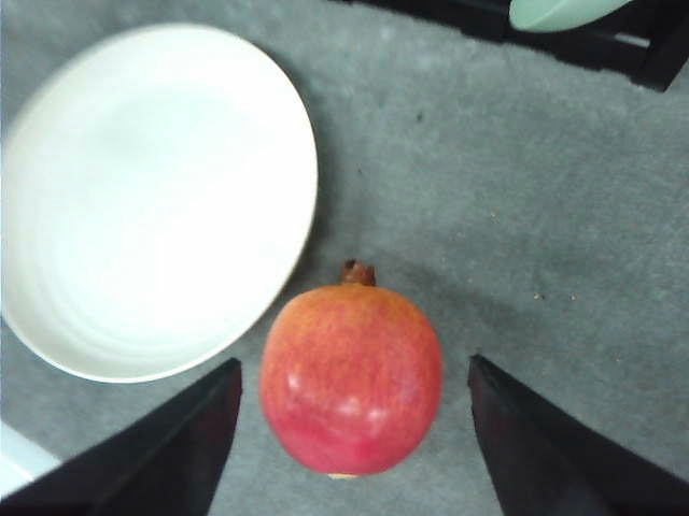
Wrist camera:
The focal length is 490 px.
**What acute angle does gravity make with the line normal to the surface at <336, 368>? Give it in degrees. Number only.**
12

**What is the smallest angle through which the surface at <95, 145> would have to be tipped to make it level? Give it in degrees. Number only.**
17

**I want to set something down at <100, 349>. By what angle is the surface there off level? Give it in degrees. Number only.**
48

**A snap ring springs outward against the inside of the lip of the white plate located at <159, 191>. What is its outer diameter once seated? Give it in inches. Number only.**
7.5

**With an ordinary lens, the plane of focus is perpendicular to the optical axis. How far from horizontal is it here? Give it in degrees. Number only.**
18

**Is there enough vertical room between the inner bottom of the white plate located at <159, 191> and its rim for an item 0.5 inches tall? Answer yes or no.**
yes

